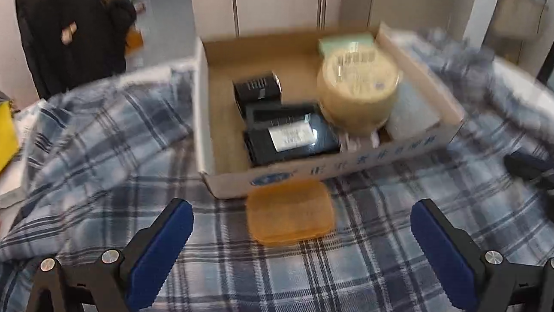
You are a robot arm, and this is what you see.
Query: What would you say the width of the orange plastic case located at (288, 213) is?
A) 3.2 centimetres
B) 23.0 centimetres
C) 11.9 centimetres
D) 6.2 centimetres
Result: D) 6.2 centimetres
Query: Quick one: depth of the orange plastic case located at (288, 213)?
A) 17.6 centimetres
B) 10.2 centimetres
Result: A) 17.6 centimetres
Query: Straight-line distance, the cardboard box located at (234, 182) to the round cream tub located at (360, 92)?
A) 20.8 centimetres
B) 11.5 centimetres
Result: B) 11.5 centimetres
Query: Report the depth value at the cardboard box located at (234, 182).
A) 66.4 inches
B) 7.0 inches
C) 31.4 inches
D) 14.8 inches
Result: B) 7.0 inches
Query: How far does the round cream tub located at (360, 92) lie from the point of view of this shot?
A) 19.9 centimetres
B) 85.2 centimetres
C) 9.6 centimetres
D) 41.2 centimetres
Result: A) 19.9 centimetres
